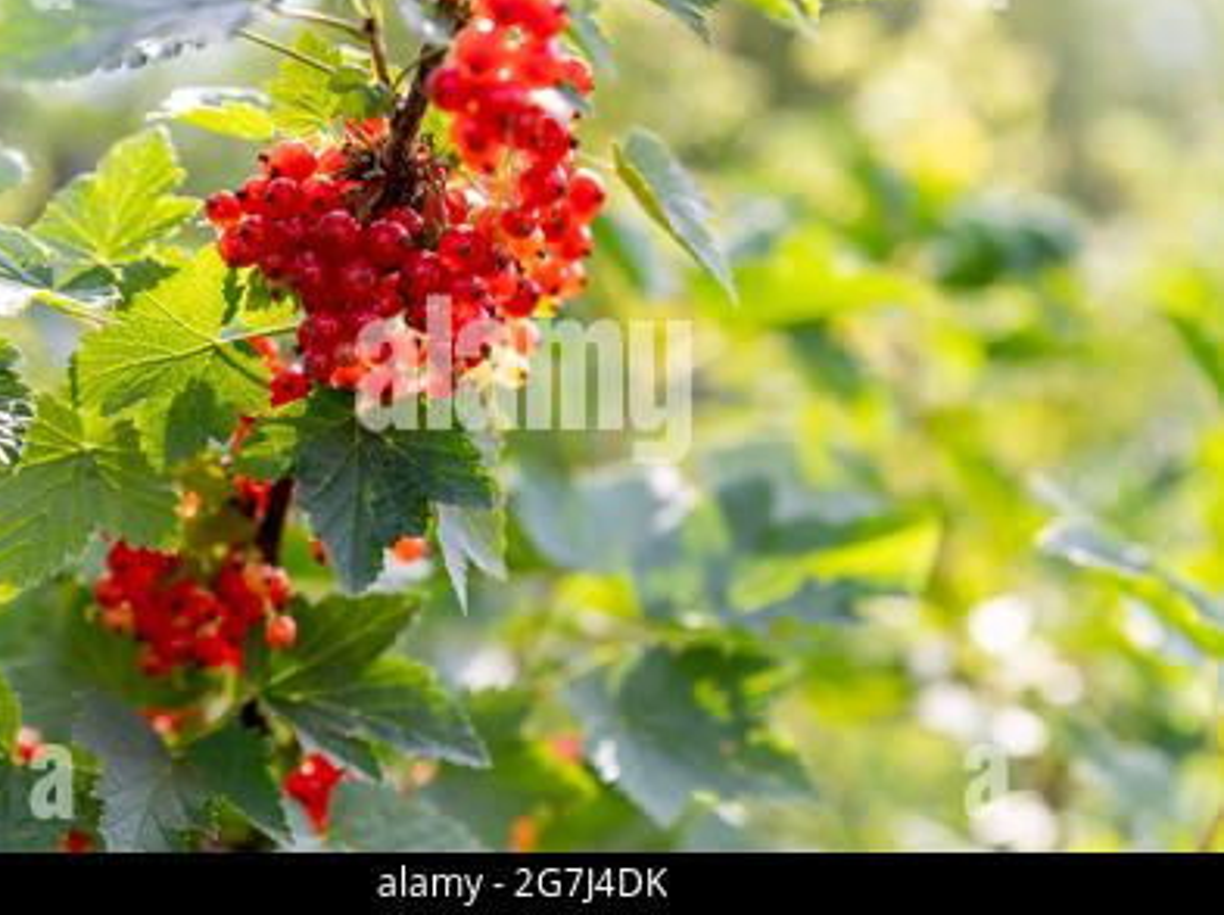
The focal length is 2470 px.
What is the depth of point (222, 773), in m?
0.49
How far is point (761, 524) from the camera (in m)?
0.70
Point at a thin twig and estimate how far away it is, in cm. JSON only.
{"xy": [412, 116], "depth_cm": 45.5}
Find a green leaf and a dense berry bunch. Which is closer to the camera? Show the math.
Green leaf: at (683, 729), depth ~ 61.4 cm
Dense berry bunch: at (425, 213), depth ~ 46.5 cm
Compare the depths: 46.5 < 61.4
Closer to the camera: dense berry bunch
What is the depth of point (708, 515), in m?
0.70
